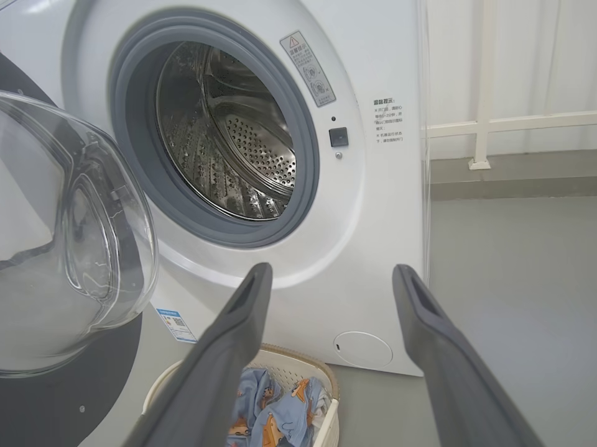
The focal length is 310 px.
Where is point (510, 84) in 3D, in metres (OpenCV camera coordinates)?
(0.644, -0.427, 0.880)

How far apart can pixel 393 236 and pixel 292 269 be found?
0.618 ft

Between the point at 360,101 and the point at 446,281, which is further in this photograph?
the point at 446,281

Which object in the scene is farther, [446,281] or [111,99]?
[446,281]

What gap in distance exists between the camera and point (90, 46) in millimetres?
419

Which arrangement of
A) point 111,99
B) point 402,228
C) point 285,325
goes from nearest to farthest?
point 402,228 → point 111,99 → point 285,325

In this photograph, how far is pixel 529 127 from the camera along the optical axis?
2.961 ft

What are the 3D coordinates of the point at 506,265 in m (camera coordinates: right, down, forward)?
(0.516, 0.105, 0.725)

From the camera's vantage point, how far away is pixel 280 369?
1.667 ft

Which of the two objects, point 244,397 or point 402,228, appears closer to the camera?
point 402,228

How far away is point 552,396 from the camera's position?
0.447 m

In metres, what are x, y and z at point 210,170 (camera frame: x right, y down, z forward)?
(-0.202, -0.121, 0.720)

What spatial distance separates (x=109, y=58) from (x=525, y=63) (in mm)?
1038

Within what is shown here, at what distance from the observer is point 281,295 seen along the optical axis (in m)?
0.519

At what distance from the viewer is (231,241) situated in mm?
519

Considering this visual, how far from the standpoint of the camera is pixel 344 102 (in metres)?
0.334

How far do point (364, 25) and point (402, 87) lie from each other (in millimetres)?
67

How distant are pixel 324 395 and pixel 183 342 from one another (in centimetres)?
42.6

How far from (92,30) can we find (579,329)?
92.3cm

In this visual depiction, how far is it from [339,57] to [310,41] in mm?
36

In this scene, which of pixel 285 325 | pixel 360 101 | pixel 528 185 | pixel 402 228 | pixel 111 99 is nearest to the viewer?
pixel 360 101

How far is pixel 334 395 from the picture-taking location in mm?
412

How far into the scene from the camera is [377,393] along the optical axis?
522 mm
